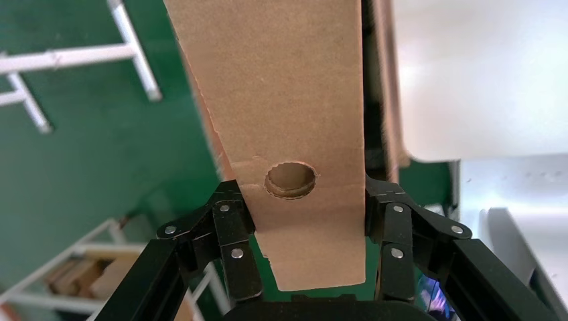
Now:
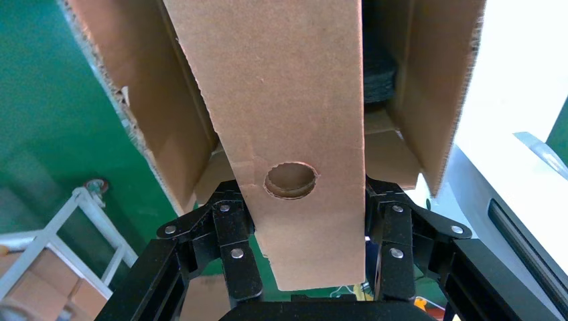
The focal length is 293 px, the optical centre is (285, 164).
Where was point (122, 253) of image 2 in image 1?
[209, 278]
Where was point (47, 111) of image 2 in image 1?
[178, 161]
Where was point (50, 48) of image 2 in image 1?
[187, 119]
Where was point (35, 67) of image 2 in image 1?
[176, 132]
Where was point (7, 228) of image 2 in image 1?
[138, 245]
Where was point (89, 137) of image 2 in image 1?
[201, 181]
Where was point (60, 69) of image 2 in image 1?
[190, 132]
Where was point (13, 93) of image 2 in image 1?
[161, 148]
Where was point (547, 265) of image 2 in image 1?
out of view
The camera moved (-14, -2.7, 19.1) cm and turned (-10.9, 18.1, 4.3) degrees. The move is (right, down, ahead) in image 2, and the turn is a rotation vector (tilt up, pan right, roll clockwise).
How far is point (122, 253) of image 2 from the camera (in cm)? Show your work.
In image 1: (209, 278)
Lens distortion: small
With the camera's turn undone = (209, 278) rotated by (10.9, -18.1, -4.3) degrees = (114, 238)
Shift in y = 238 - 253 = -15 px
Pixels from centre = 238 - 164 = 74 px
Depth = (focal length * move down - pixels from centre * move ahead) / shift = (293 * (-2.7) - 74 * 19.1) / (-15) = (-791.1 - 1413.4) / (-15) = -2204.5 / (-15) = 147.0 cm
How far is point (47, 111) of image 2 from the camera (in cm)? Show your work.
In image 1: (178, 161)
Lens distortion: small
With the camera's turn undone = (178, 161) rotated by (10.9, -18.1, -4.3) degrees = (49, 112)
Shift in x = 49 - 47 = 2 px, too small to triangulate
Depth ~ 115.8 cm
